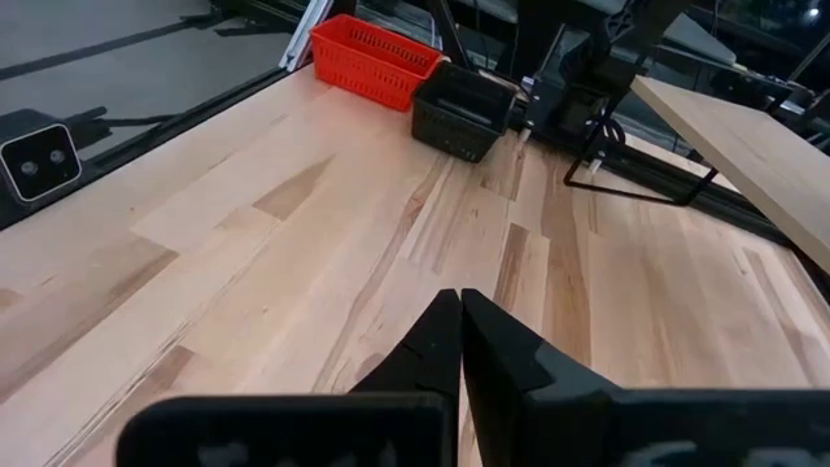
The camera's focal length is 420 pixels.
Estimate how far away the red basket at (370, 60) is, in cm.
51.5
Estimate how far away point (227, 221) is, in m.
0.326
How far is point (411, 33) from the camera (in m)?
0.665
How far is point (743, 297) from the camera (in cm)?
46.8
